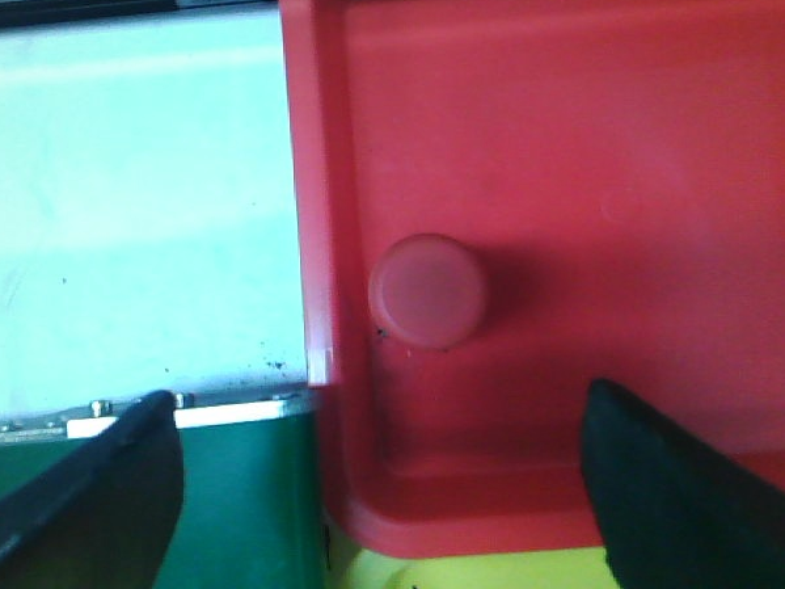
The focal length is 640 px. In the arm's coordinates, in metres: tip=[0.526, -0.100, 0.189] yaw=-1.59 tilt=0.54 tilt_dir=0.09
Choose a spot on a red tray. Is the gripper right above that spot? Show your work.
Red tray: at (594, 130)
Where the gripper would land: (418, 400)
Gap right in the image ≈ 0.081 m
Gap up in the image ≈ 0.117 m
Image right, in the arm's axes = (cos(yaw), sin(yaw)) = (cos(-1.59), sin(-1.59)) = (-0.019, -1.000)
Image up, in the arm's axes = (-sin(yaw), cos(yaw)) = (1.000, -0.019)
Move = gap right × image right + gap up × image up = 0.081 × (-0.019, -1.000) + 0.117 × (1.000, -0.019) = (0.115, -0.083) m
Target = tip + move = (0.526, -0.100) + (0.115, -0.083) = (0.641, -0.183) m
Length of the move = √(0.115² + (-0.083)²) = 0.142 m
Lined up (within 0.02 m)? 0.142 ≥ 0.02, so no
